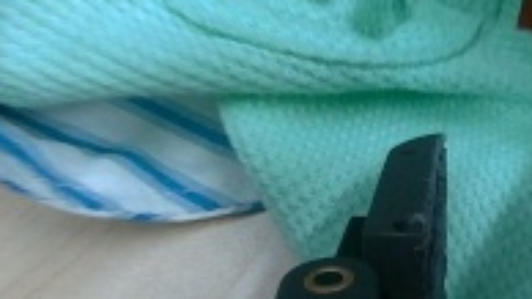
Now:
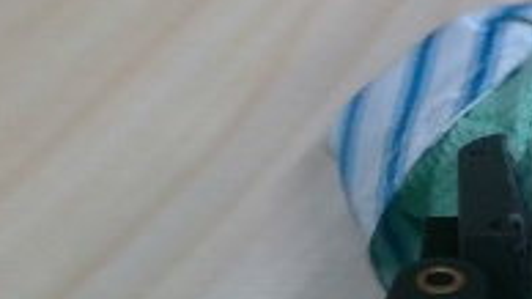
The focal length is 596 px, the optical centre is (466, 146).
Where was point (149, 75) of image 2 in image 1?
out of view
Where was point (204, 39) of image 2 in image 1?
out of view
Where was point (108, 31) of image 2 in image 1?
out of view
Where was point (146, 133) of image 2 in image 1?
out of view
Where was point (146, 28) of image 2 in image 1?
out of view
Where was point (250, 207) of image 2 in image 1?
out of view
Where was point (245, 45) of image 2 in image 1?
out of view
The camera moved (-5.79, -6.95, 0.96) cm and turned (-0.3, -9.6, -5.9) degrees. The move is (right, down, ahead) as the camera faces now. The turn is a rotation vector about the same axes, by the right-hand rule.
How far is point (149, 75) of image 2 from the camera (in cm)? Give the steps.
In image 1: out of view, so can't triangulate
Depth by eye ~ 16.4 cm
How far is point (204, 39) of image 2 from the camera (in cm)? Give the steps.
In image 1: out of view, so can't triangulate
Depth by eye ~ 16.8 cm
